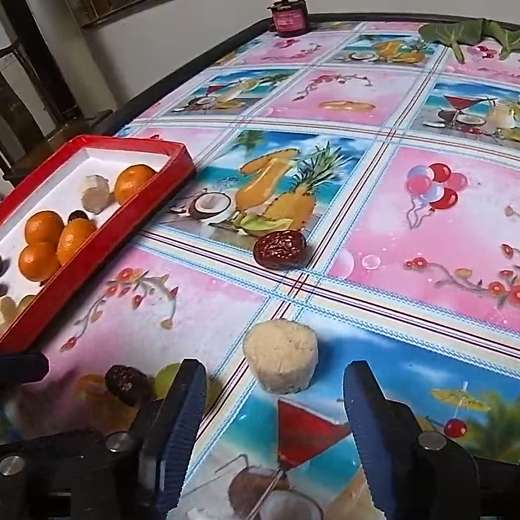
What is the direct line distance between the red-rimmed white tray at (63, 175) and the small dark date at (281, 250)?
~31.5 centimeters
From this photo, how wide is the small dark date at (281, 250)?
~2.8 centimeters
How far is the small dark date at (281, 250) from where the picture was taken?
~19.7 centimeters
